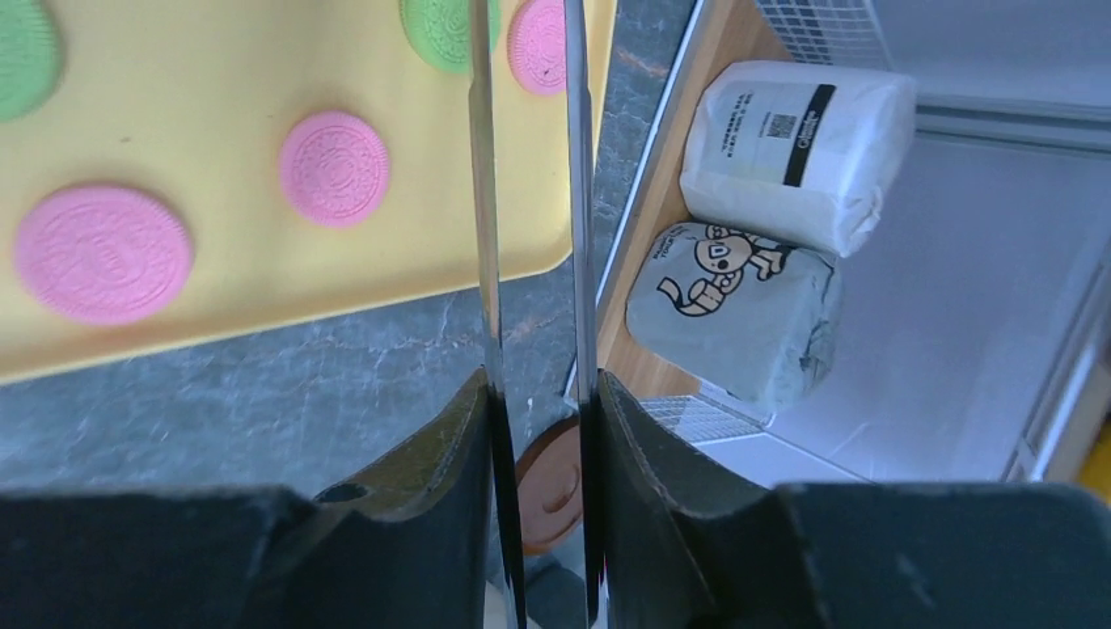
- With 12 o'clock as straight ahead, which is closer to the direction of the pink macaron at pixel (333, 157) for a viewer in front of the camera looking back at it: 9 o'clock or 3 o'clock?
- 3 o'clock
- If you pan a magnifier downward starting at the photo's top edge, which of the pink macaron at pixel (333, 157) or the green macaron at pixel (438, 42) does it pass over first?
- the green macaron
